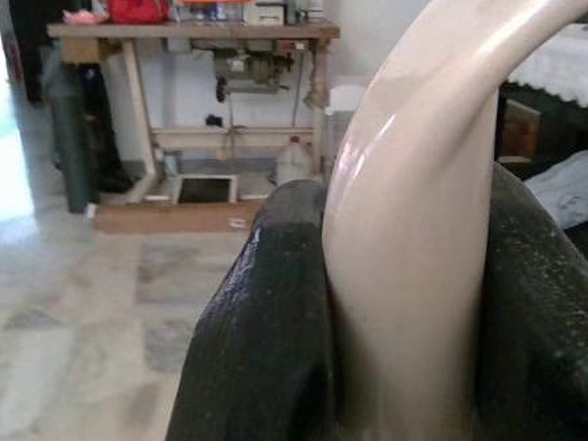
Between the spot at [392, 363] and the spot at [562, 89], the lens is nearest to the spot at [392, 363].
The spot at [399, 425] has a depth from the camera of 7.2 cm.
As far as I can tell, the spot at [315, 248] is 6.9 cm from the camera.
The camera sees the spot at [399, 428] at a depth of 7.2 cm.
The distance from the camera to the spot at [444, 401] is 7.0 cm.
Along the camera's viewing axis, the spot at [355, 334] is 6.7 cm out.
